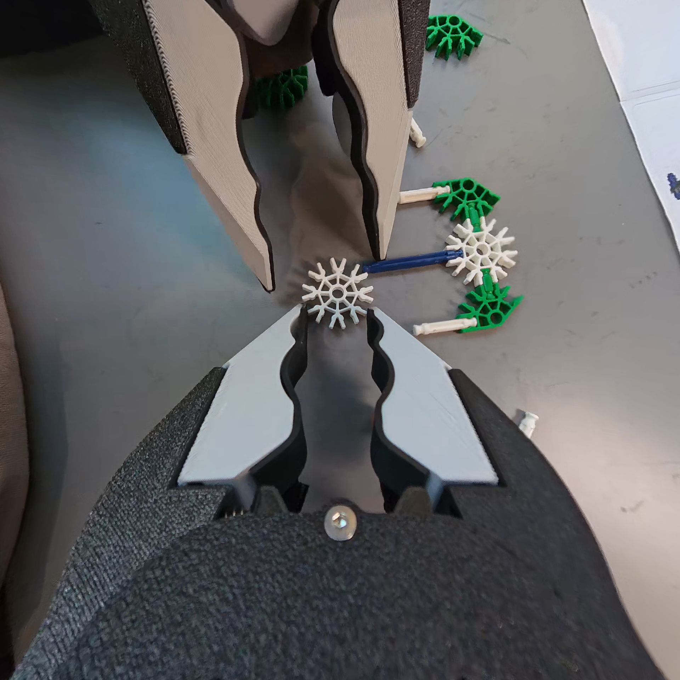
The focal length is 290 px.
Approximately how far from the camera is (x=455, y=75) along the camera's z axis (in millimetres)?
172

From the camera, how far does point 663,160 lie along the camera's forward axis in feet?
0.544

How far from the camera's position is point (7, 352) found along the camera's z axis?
135 millimetres

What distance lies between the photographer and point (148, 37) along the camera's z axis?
0.084m

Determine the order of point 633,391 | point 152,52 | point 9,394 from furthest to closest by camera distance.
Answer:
point 633,391, point 9,394, point 152,52

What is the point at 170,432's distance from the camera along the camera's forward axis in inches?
2.86

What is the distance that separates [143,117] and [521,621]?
0.848ft

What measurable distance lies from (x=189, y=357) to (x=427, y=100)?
8.02 inches

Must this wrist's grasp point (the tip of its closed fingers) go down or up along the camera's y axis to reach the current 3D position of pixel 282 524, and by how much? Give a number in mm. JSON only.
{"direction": "down", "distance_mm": 48}

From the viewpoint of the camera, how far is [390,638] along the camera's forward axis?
1.56 inches

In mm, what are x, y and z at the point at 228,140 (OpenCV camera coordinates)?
(-40, -72, 102)

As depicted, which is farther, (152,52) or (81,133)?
(81,133)

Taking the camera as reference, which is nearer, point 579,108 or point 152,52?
point 152,52

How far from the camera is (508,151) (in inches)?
6.57

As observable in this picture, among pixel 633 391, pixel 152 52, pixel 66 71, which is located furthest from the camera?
pixel 66 71

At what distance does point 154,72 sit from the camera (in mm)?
88

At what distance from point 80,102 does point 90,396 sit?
0.571 ft

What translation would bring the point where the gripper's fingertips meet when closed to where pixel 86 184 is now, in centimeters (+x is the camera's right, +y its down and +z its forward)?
(-14.6, -7.5, 1.2)

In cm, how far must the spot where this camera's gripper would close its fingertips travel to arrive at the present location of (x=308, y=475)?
8.6

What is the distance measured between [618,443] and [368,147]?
19.1cm

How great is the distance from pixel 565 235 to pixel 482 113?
0.285 feet

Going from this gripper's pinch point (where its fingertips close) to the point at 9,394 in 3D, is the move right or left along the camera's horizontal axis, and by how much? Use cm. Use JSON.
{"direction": "left", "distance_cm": 15.2}

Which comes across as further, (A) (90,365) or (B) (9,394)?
(A) (90,365)

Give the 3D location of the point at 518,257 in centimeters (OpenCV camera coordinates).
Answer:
(10.0, -4.6, 16.0)

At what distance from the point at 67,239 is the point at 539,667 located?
0.789 ft

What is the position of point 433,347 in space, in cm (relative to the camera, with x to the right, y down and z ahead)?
(5.1, 0.4, 15.5)

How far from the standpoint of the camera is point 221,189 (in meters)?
0.110
